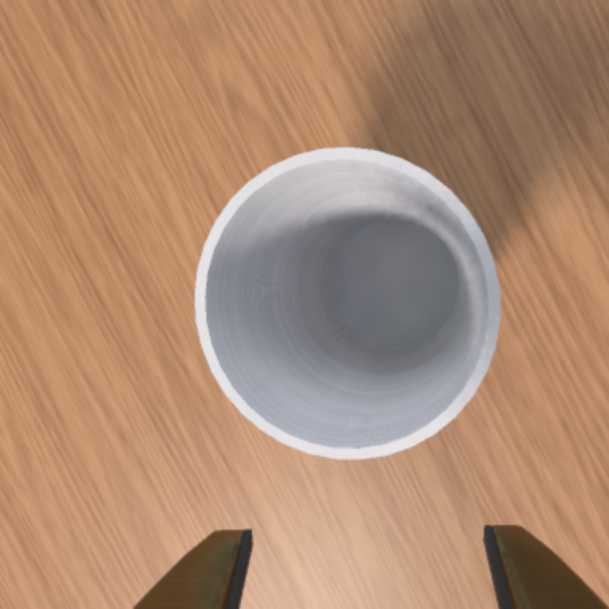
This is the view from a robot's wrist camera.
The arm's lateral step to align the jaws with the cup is 0.8 centimeters to the left.
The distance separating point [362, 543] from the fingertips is 13.7 centimeters.
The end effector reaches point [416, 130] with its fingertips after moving 2.0 centimeters to the right, 6.9 centimeters up and 14.6 centimeters forward.
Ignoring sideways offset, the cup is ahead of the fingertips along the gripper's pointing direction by 12.6 centimeters.
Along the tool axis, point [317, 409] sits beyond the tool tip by 5.0 centimeters.
